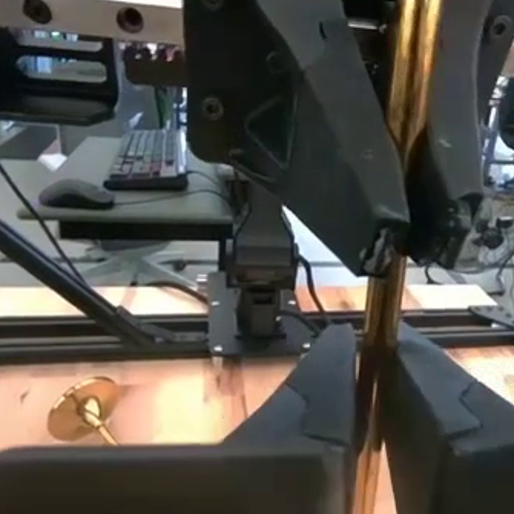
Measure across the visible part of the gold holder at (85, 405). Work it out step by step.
Real span ~ 5.5 cm
Opposite edges: (51, 408), (112, 410)
Apparent span = sqrt((112 - 51)**2 + (410 - 408)**2) = 61 px
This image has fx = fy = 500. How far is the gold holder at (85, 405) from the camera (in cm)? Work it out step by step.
Distance from the camera = focal length * real span / apparent span = 500 * 5.5 / 61 = 45.1 cm
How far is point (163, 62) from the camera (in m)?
0.12
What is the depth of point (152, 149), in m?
1.13
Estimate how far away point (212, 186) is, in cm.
100.3
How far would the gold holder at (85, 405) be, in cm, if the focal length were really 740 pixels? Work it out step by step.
Distance from the camera = focal length * real span / apparent span = 740 * 5.5 / 61 = 66.7 cm
